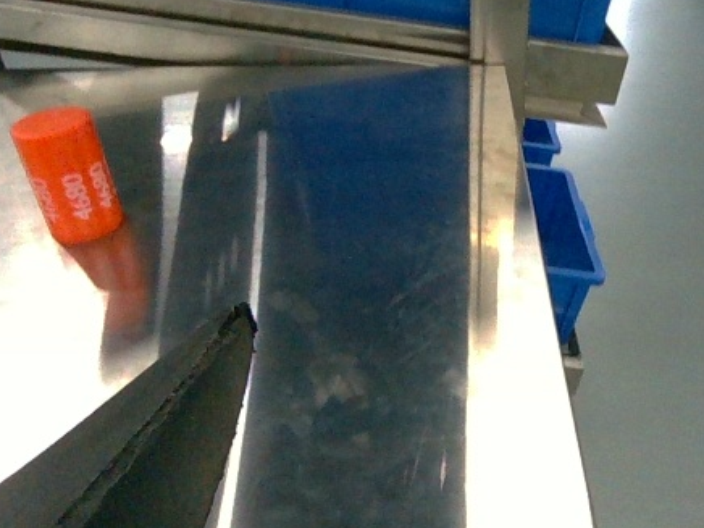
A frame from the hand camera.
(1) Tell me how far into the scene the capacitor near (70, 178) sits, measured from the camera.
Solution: I'd estimate 41.8 centimeters.
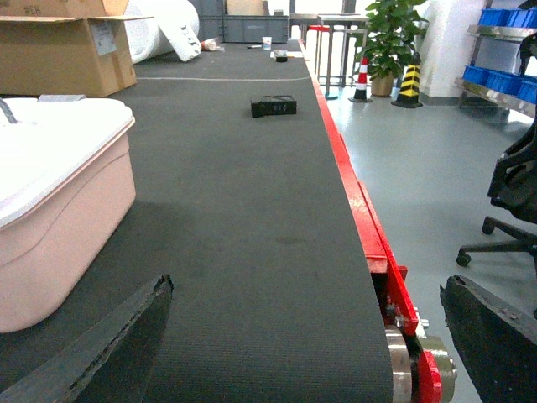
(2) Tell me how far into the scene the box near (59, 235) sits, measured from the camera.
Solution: I'd estimate 33.7 centimeters.
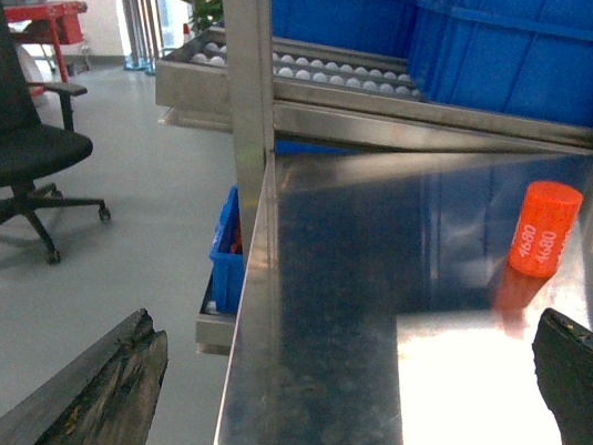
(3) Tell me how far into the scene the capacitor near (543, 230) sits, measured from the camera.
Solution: I'd estimate 40.8 centimeters.
